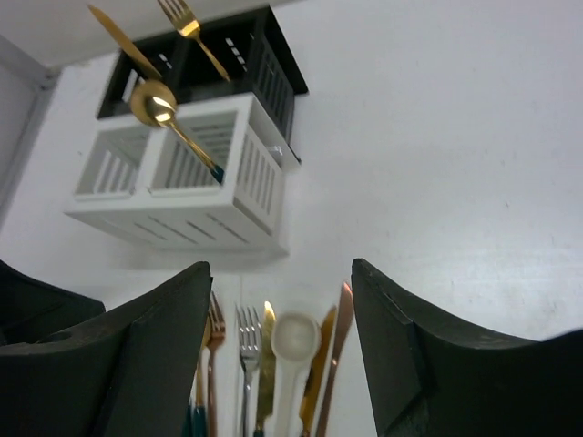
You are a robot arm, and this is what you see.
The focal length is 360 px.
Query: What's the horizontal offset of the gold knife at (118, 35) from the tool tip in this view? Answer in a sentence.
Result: Measured sideways from the fingers, the position of the gold knife at (118, 35) is 18.4 cm left.
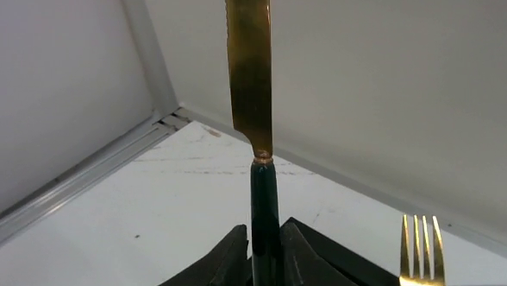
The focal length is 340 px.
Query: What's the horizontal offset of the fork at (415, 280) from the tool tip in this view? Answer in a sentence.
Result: Measured sideways from the fingers, the position of the fork at (415, 280) is 8.0 cm right.
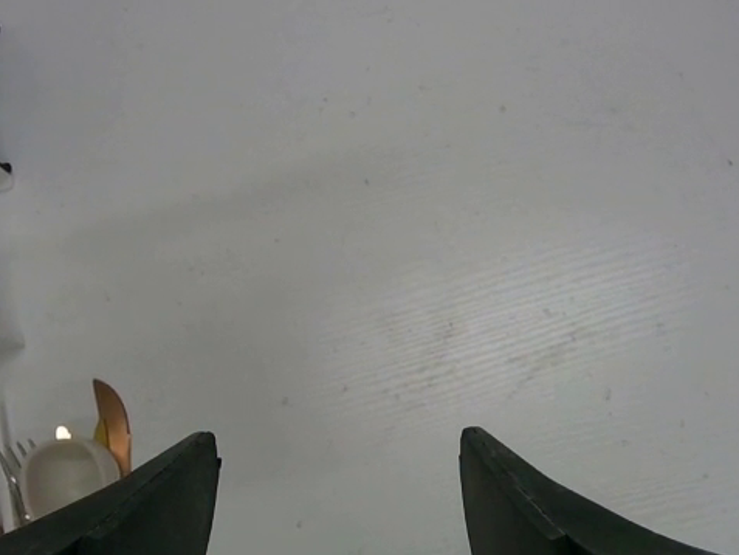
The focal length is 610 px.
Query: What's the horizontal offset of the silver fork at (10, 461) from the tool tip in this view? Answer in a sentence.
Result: Measured sideways from the fingers, the position of the silver fork at (10, 461) is 18.6 cm left.
